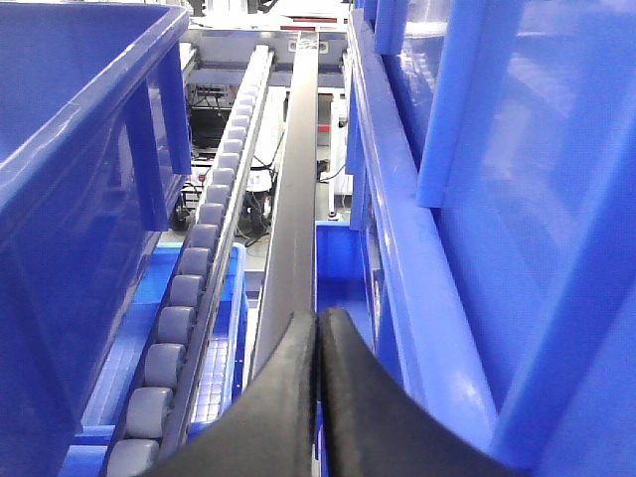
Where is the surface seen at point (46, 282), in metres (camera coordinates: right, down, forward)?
(-0.128, 0.028, 0.234)

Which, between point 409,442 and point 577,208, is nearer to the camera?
point 409,442

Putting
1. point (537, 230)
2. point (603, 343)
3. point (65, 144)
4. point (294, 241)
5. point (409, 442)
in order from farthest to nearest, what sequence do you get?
point (294, 241) > point (65, 144) > point (537, 230) > point (603, 343) > point (409, 442)

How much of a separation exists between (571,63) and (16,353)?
0.773ft

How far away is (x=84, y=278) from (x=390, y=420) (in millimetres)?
260

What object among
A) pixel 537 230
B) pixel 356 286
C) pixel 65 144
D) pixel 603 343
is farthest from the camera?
pixel 356 286

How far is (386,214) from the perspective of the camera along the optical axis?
0.634ft

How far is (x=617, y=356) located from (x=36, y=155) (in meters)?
0.218

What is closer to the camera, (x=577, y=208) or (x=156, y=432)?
(x=577, y=208)

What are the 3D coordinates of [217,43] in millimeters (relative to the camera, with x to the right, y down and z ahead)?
(-193, -346, 953)

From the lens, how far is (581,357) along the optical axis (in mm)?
108

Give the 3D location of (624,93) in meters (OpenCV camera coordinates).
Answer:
(0.069, -0.029, 0.111)

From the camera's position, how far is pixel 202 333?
1.221ft

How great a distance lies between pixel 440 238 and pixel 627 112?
0.308 feet

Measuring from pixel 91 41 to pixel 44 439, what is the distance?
0.356 m

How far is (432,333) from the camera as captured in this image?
137mm

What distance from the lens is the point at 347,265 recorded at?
1.091 meters

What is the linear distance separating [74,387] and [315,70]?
63.9 centimetres

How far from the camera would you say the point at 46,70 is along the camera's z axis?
1.559 ft

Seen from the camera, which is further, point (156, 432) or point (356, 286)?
point (356, 286)

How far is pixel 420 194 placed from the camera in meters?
0.191

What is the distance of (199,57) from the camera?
96.6 cm

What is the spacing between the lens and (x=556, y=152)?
0.437 feet
